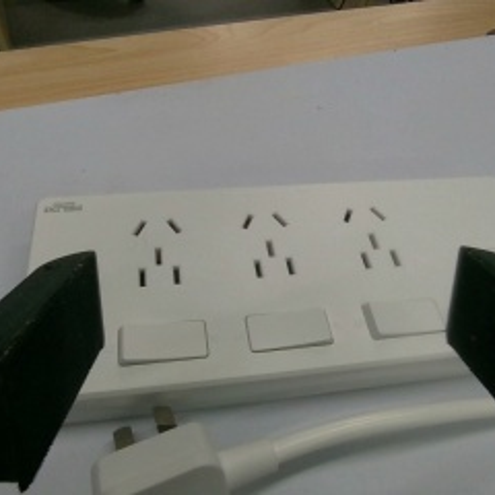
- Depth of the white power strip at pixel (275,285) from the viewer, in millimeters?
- The depth is 169 millimeters.
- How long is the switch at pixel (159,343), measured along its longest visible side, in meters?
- 0.029 meters, roughly.
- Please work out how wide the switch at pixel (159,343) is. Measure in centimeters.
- My estimate is 1.3 centimeters.
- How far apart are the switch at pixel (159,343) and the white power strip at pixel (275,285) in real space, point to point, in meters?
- It comes to 0.048 meters.
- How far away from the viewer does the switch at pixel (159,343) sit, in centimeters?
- The depth is 15.1 centimeters.
